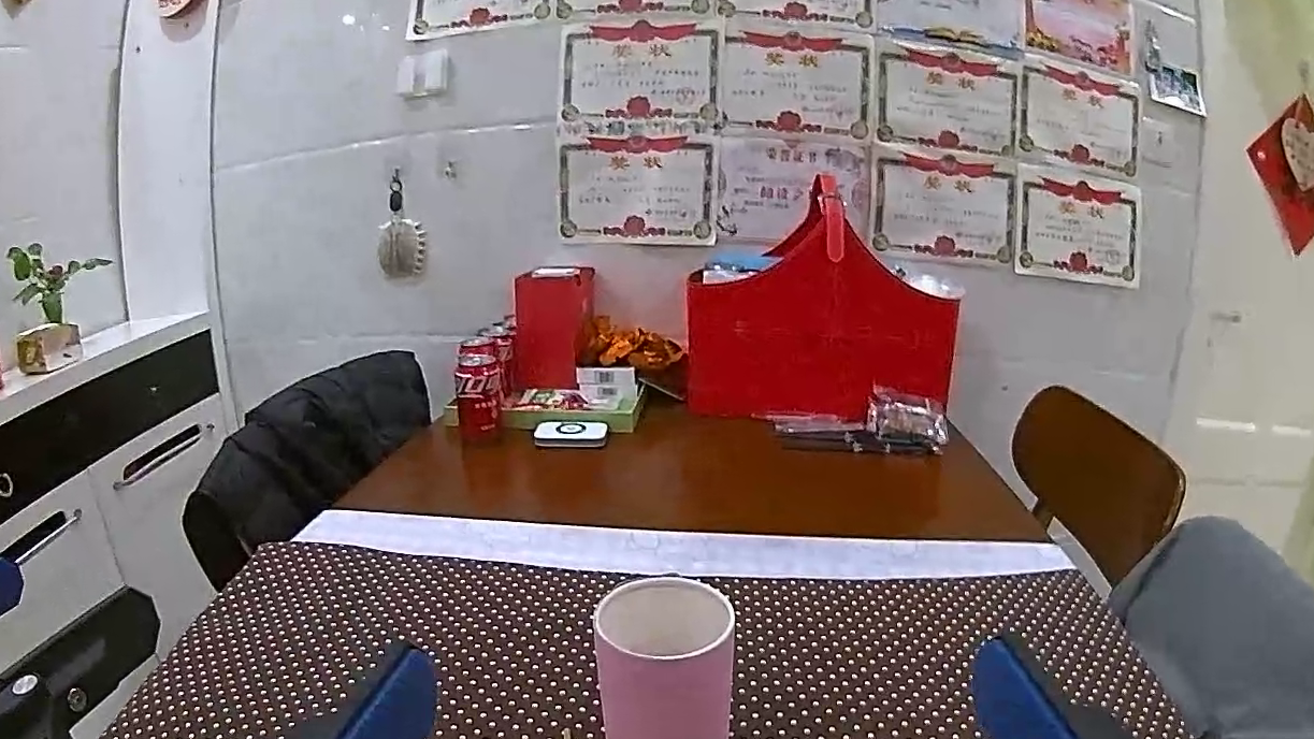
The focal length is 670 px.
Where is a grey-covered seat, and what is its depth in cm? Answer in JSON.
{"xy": [1228, 654], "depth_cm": 44.6}
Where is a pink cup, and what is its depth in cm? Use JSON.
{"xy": [661, 635], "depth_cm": 39.1}
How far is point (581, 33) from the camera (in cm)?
95.9
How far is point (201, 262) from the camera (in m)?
1.101
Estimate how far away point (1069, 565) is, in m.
0.600
